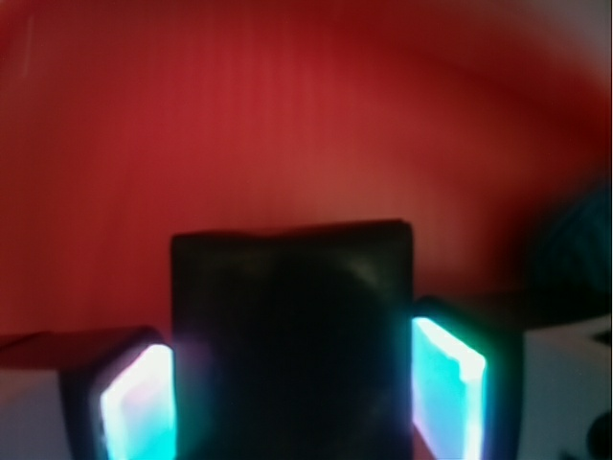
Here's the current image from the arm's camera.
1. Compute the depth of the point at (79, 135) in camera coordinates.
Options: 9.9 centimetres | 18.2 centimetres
9.9 centimetres
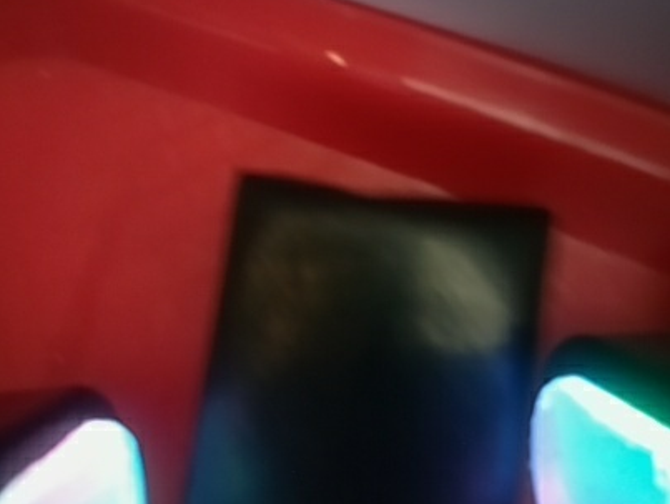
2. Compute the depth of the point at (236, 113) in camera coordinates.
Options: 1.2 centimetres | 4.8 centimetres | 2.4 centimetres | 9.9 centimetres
9.9 centimetres
